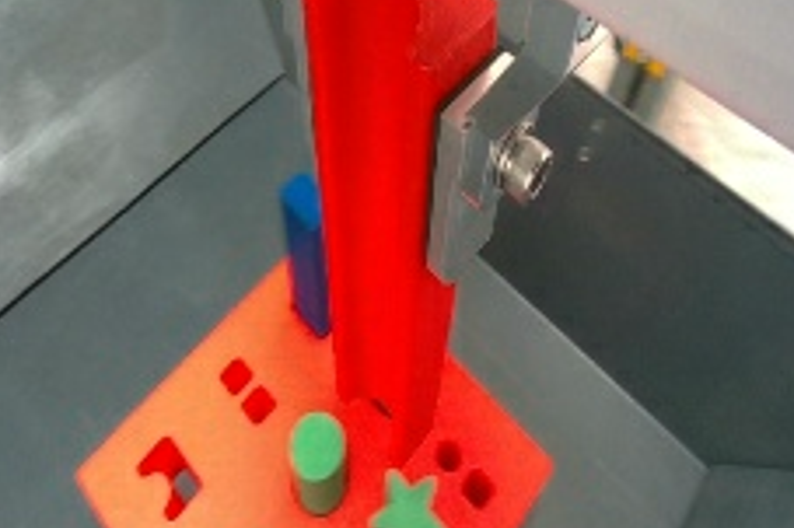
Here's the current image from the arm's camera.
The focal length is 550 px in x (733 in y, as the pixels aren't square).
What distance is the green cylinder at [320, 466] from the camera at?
31.8cm.
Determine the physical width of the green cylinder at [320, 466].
3.1cm.
